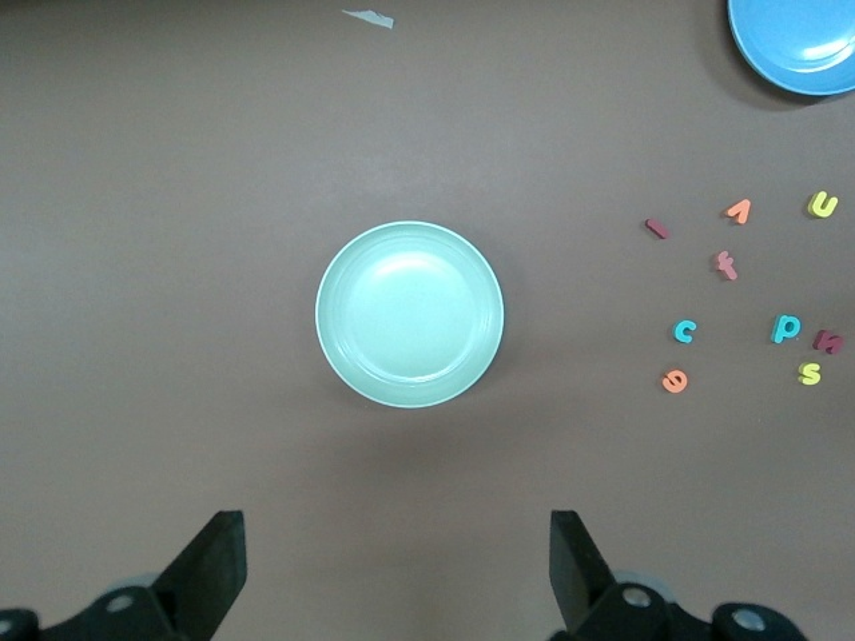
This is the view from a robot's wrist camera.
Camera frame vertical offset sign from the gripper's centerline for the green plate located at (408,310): up
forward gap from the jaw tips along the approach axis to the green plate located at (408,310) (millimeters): 400
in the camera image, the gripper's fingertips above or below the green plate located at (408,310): below
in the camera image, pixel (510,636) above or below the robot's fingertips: below
